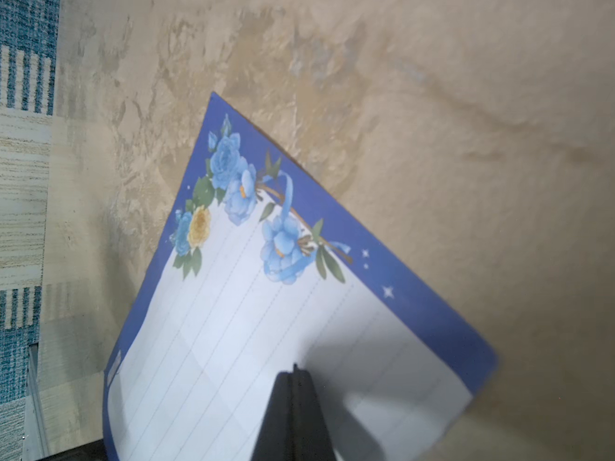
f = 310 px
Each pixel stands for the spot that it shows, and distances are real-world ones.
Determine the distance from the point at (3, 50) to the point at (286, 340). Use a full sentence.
In the real scene, the point at (3, 50) and the point at (286, 340) are separated by 495 mm, point to point.
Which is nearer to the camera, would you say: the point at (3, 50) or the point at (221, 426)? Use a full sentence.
Checking the point at (3, 50) against the point at (221, 426), the one with less depth is the point at (221, 426).
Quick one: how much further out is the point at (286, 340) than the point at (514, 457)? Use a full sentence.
Along the depth axis, the point at (286, 340) lies beyond the point at (514, 457) by 37 mm.
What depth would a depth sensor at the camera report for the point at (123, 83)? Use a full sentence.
The point at (123, 83) lies at roughly 198 mm from the camera.
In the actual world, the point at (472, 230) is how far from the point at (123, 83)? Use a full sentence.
Taking depth into account, the point at (472, 230) and the point at (123, 83) are 223 mm apart.
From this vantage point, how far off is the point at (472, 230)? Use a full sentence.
Relative to the camera, the point at (472, 230) sits at a depth of 68 mm.
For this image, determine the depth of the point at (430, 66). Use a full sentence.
The range from the camera to the point at (430, 66) is 72 mm.
